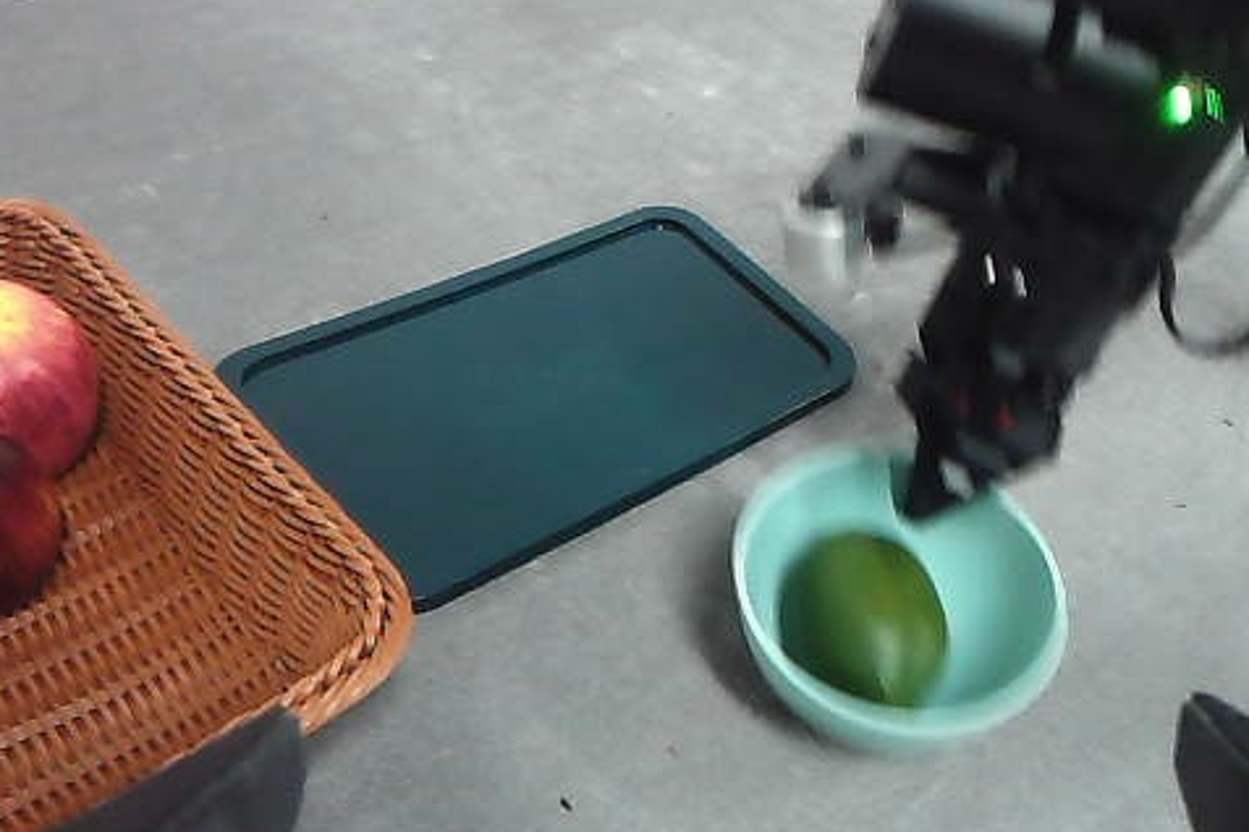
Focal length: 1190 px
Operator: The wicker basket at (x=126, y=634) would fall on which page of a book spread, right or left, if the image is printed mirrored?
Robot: right
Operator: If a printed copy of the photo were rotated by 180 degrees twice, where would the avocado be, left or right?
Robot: right
